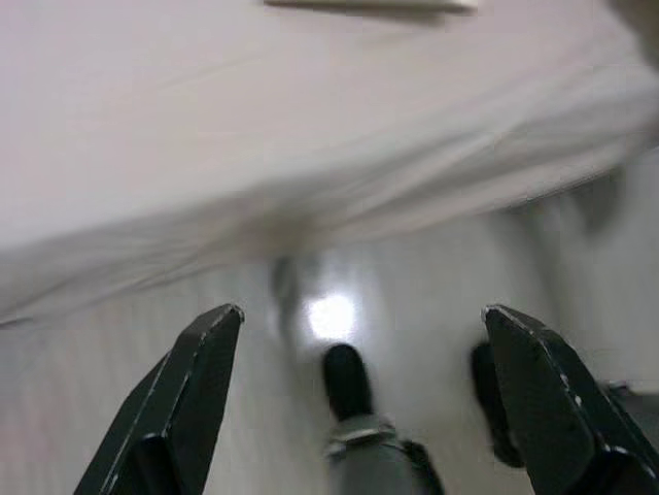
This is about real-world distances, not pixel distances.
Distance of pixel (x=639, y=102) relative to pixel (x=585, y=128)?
around 4.2 centimetres
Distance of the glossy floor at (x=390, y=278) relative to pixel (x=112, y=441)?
around 64.6 centimetres
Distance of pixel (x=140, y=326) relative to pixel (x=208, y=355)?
around 63.8 centimetres
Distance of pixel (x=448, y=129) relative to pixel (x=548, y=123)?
around 8.7 centimetres
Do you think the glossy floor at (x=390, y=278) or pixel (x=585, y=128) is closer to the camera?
pixel (x=585, y=128)
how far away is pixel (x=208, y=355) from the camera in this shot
around 8.6 centimetres
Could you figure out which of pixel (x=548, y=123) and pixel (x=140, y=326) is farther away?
pixel (x=140, y=326)
